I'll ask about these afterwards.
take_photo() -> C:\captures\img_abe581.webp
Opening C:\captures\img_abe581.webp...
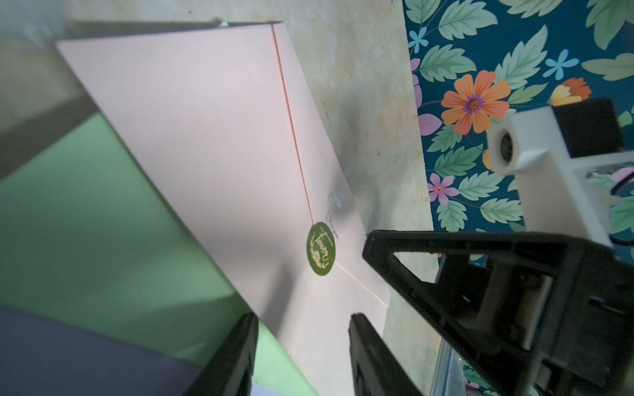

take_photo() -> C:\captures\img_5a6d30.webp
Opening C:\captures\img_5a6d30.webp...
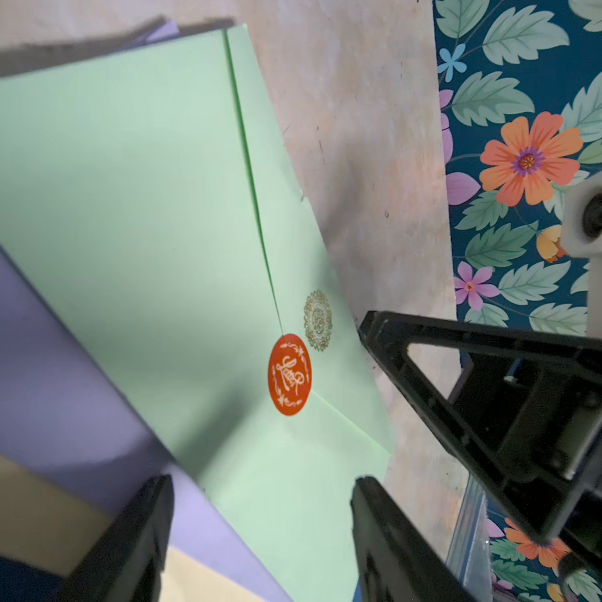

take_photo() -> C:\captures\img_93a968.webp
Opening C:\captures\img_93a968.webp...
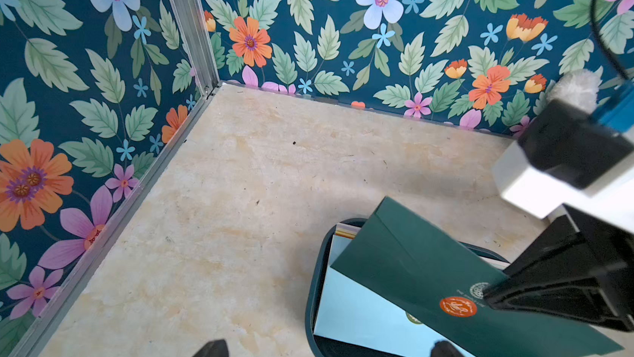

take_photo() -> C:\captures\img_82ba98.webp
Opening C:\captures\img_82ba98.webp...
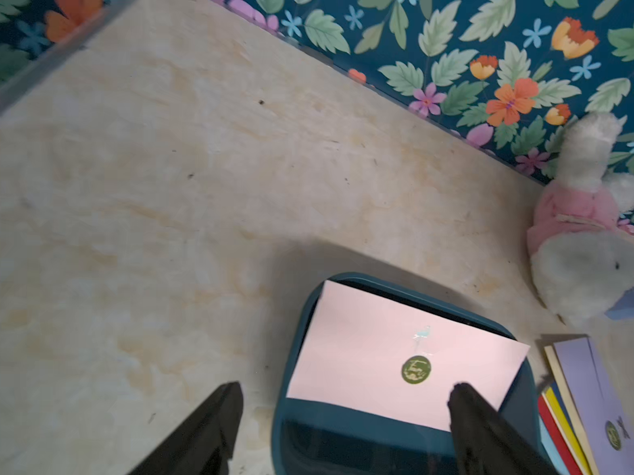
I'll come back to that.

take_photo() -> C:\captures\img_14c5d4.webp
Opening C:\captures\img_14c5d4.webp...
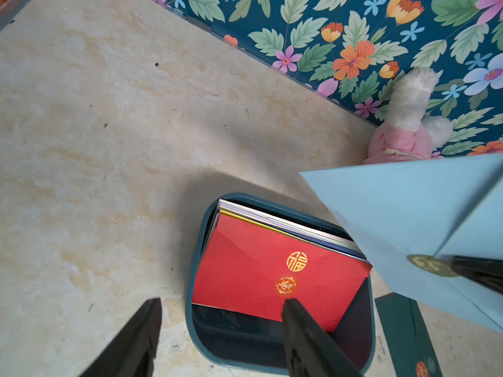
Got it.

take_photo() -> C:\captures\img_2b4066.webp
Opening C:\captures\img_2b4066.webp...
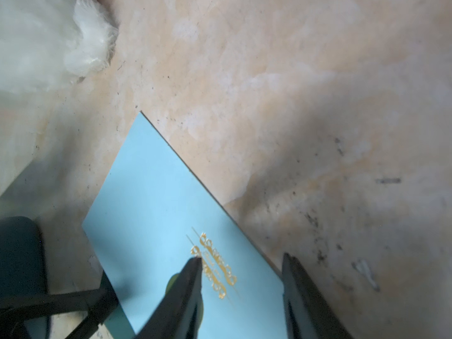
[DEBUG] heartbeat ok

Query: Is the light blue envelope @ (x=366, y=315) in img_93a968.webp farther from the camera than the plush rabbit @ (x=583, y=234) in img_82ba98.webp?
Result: nope
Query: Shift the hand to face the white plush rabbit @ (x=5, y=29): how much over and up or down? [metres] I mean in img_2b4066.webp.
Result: left: 0.16 metres; up: 0.09 metres
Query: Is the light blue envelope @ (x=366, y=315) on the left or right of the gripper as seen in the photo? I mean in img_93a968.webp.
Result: right
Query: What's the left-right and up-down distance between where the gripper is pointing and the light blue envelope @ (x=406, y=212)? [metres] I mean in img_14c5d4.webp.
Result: right: 0.10 metres; up: 0.02 metres
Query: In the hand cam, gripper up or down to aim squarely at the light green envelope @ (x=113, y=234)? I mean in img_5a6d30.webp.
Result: up
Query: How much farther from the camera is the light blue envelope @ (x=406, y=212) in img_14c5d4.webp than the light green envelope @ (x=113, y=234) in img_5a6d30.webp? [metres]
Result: 0.03 metres
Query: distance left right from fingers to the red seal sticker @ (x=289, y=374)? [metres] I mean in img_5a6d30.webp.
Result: right: 0.01 metres
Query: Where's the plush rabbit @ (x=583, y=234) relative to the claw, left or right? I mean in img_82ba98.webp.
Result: right
